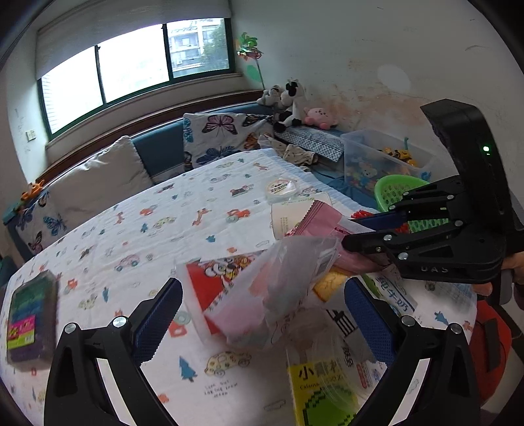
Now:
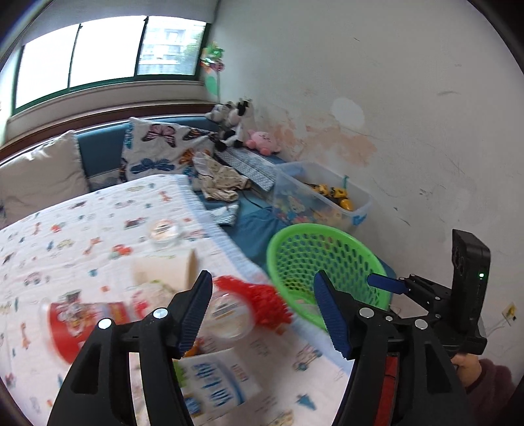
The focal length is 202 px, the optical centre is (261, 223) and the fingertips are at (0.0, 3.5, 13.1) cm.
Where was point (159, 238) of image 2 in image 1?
[279, 194]
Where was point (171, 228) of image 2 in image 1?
[287, 185]
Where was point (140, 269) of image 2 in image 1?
[281, 215]
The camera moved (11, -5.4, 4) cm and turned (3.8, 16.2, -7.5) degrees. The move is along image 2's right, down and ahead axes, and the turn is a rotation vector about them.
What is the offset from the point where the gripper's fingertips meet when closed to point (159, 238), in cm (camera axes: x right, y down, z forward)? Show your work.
Same point in image 1: (279, 194)
Lens distortion: too large to triangulate
Depth by eye ≈ 31.8 cm
Right of the camera ≈ -17.6 cm
Down from the camera ≈ 2.7 cm
Offset = (right, down, depth) - fingertips = (-17.6, 2.7, 31.8) - (0.0, 3.5, 13.1) = (-17.6, -0.8, 18.7) cm
Would closing now pinch that exact spot? no
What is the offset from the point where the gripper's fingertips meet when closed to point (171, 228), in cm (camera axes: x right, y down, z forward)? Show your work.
Same point in image 1: (287, 185)
Lens distortion: too large to triangulate
Depth by eye ≈ 33.5 cm
Right of the camera ≈ -15.9 cm
Down from the camera ≈ 0.9 cm
Offset = (right, down, depth) - fingertips = (-15.9, 0.9, 33.5) - (0.0, 3.5, 13.1) = (-15.9, -2.6, 20.4) cm
Would closing now pinch that exact spot? no
